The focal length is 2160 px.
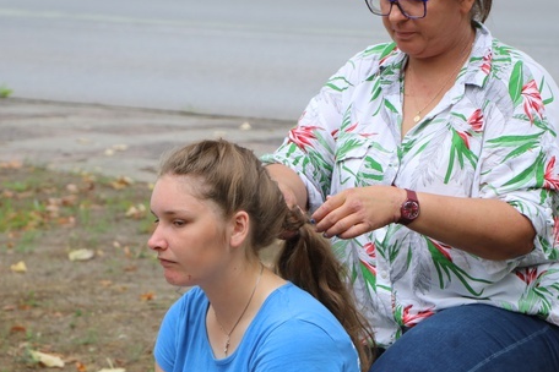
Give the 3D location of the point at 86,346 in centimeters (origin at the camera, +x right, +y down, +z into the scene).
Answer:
(-74, 62, 828)

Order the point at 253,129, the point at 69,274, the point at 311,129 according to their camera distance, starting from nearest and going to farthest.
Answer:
1. the point at 311,129
2. the point at 69,274
3. the point at 253,129

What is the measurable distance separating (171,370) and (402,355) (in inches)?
20.6

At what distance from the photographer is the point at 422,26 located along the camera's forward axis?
519 centimetres

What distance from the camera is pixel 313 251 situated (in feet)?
15.9

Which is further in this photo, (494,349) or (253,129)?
(253,129)

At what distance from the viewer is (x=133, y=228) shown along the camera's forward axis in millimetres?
10739

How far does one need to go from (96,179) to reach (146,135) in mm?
1985

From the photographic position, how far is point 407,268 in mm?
5137

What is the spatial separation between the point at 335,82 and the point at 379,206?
3.24 ft

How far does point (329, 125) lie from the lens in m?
5.50

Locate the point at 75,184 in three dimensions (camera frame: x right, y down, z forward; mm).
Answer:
(-1137, -10, 12038)

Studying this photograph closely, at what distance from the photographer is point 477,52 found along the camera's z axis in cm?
531

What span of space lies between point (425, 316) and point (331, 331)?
2.05ft

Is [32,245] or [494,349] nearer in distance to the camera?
[494,349]

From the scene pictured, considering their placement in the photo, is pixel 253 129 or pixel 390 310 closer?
pixel 390 310

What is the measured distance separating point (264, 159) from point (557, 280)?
0.84 m

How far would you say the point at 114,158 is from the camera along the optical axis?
13088 millimetres

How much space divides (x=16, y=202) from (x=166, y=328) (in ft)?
21.8

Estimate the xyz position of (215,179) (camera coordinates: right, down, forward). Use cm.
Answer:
(-14, -1, 457)

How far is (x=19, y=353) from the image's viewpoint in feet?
26.8

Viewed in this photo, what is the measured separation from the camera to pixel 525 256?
4.98 metres

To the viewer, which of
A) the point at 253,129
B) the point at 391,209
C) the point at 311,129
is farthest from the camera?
the point at 253,129
